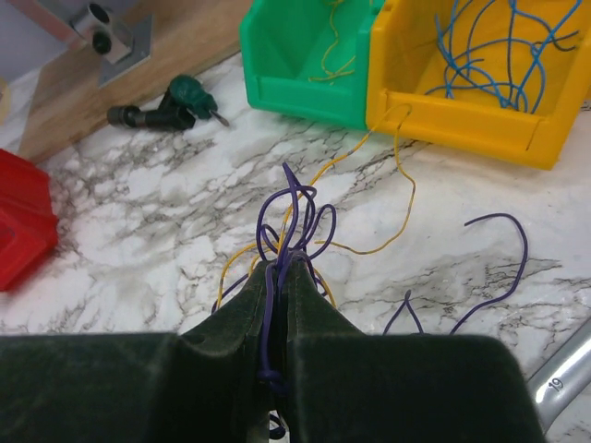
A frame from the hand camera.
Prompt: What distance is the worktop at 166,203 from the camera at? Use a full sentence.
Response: The distance from the camera to the worktop at 166,203 is 37.6cm.

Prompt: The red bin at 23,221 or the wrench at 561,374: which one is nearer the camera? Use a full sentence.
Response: Of the red bin at 23,221 and the wrench at 561,374, nearest the camera position is the wrench.

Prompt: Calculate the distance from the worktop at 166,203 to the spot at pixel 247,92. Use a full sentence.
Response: Measured in 3D, the distance from the worktop at 166,203 to the spot at pixel 247,92 is 14.4cm.

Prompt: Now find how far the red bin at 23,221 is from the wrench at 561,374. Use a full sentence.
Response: The 3D distance between the wrench at 561,374 and the red bin at 23,221 comes to 49.5cm.

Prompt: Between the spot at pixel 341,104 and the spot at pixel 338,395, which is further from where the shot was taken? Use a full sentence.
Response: Comparing how far the spot at pixel 338,395 and the spot at pixel 341,104 are from the camera, the farther is the spot at pixel 341,104.

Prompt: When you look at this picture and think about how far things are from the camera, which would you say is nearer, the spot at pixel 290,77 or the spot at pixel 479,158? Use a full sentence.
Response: For the spot at pixel 290,77 versus the spot at pixel 479,158, closer to the camera is the spot at pixel 479,158.

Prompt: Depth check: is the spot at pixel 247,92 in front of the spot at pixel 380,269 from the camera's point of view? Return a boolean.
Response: False

